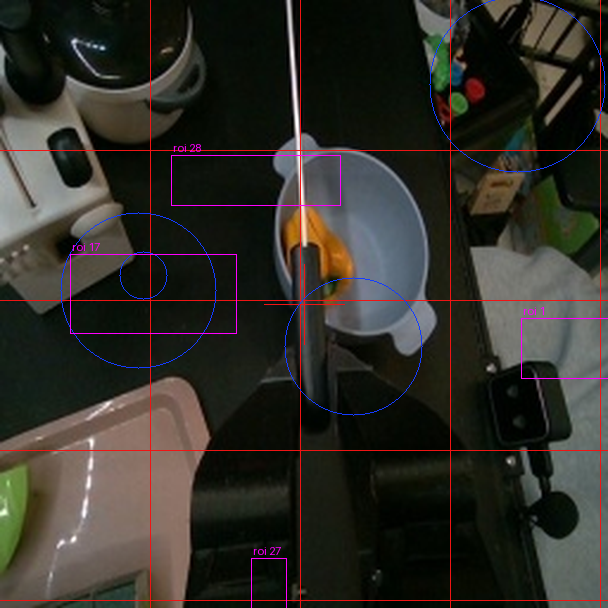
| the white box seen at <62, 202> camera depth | 0.181 meters |
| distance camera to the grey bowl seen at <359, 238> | 0.315 meters |
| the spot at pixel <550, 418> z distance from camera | 0.263 meters |
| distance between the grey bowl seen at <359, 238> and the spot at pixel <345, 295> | 0.042 meters |
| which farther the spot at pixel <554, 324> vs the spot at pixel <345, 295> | the spot at pixel <554, 324> |
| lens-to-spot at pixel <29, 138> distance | 0.177 meters |
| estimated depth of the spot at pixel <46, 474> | 0.231 meters |
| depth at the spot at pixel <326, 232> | 0.277 meters |
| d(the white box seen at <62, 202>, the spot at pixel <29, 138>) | 0.026 meters |
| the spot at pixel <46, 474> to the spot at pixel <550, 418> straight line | 0.339 meters |
